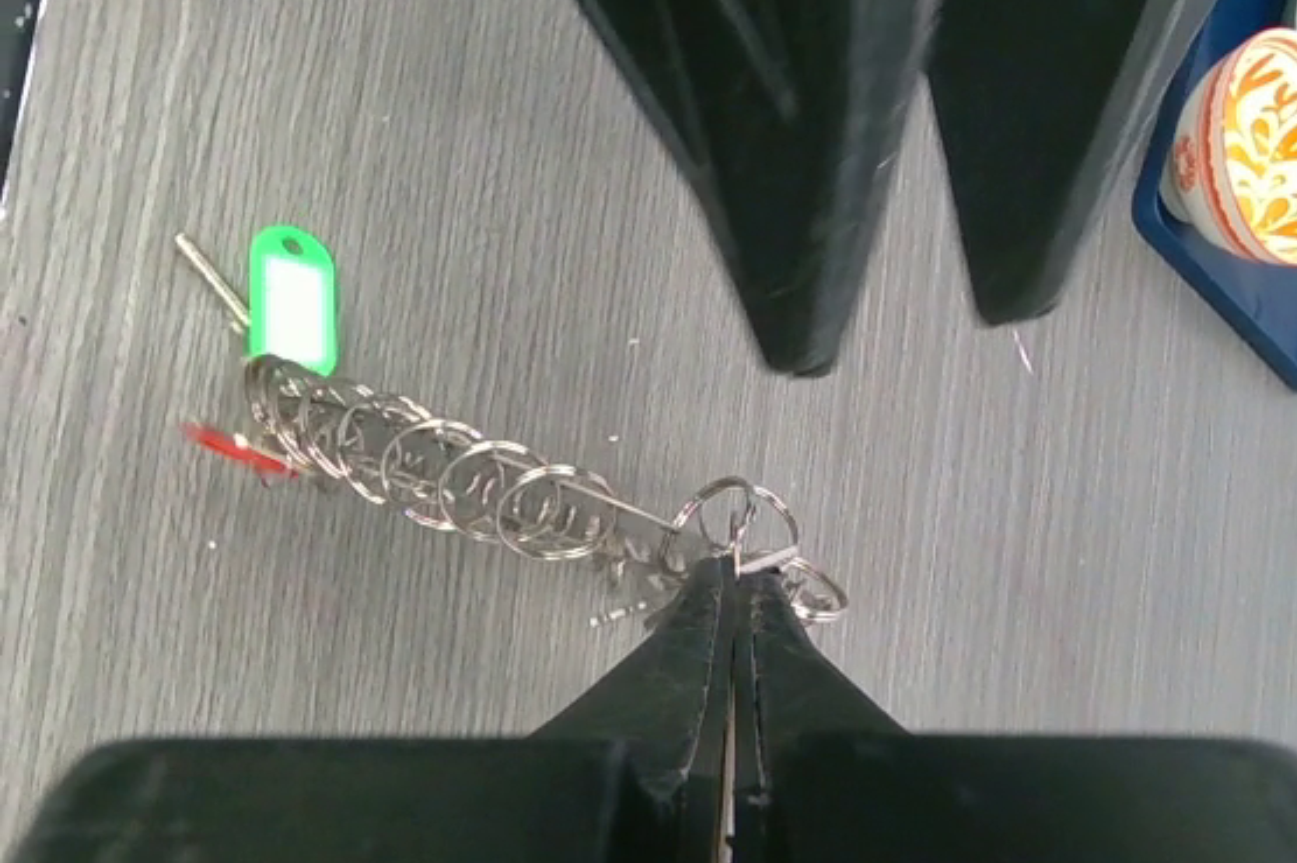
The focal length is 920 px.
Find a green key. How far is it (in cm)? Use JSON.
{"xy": [292, 278], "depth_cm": 24.8}
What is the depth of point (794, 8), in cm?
10.2
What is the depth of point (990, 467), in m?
0.42
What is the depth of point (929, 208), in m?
0.39
